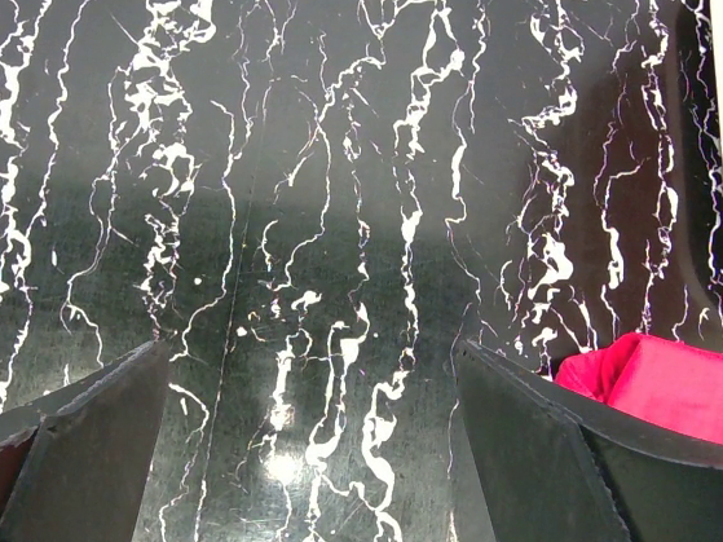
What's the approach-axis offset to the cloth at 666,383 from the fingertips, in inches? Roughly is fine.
It's 4 in.
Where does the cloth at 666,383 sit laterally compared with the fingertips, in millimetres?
From here, 260 mm right.
